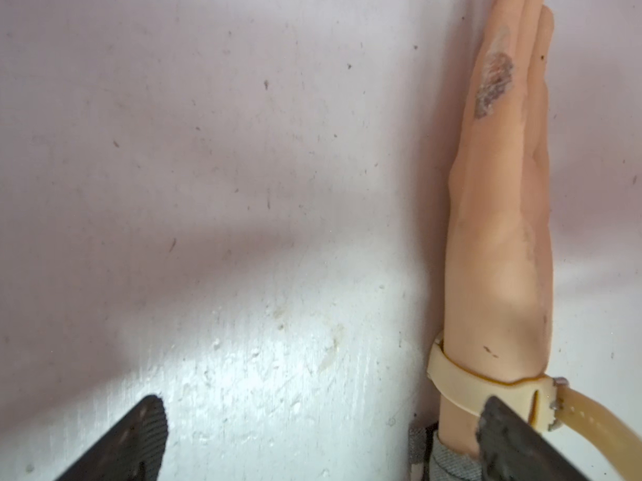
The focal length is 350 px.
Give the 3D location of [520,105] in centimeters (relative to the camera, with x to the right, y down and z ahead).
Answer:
(7.6, -4.9, 13.4)

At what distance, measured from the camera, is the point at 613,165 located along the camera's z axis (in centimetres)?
25.6

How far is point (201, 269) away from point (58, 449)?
0.061 meters

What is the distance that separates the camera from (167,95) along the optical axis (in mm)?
99

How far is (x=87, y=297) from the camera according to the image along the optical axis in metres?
0.100

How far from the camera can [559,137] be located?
214mm

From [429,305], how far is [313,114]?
0.343 ft

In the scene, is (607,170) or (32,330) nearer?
(32,330)

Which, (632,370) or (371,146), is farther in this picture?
(632,370)

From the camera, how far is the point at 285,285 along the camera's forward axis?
0.433 ft

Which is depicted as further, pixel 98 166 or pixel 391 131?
pixel 391 131

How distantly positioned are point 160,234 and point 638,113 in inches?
13.52

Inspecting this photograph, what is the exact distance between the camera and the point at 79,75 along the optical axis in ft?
0.290

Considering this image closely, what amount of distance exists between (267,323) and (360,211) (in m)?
0.055

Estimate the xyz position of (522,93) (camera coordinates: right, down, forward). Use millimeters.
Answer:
(78, -54, 134)

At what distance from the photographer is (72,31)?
0.282ft

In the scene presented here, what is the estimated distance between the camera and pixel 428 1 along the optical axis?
0.467 feet

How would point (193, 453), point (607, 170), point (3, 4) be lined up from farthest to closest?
1. point (607, 170)
2. point (193, 453)
3. point (3, 4)

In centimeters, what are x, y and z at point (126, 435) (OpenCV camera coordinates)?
(-4.3, 4.0, 8.0)

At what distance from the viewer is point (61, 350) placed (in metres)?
0.099

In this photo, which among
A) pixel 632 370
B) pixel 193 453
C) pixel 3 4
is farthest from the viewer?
pixel 632 370

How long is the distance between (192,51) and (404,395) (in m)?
0.165

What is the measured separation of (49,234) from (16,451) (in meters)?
0.056
